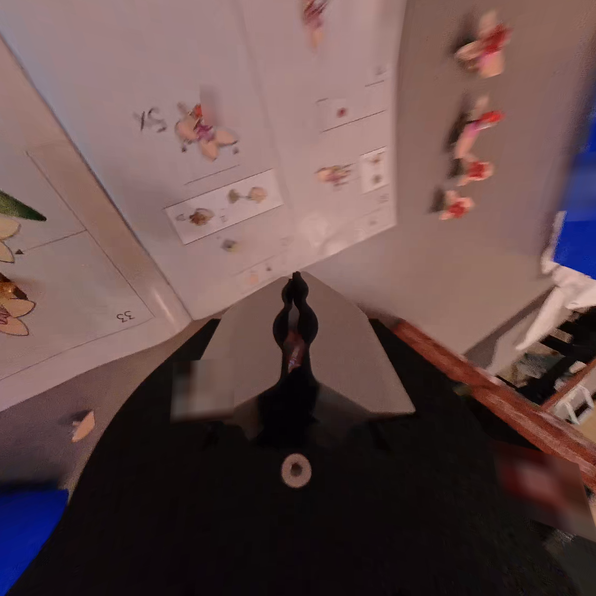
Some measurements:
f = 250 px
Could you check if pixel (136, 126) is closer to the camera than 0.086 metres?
no
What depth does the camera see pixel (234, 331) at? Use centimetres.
8.9
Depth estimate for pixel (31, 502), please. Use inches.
7.3
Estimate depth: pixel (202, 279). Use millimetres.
180
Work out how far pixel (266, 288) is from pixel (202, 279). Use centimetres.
8.7
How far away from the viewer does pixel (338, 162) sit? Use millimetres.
185
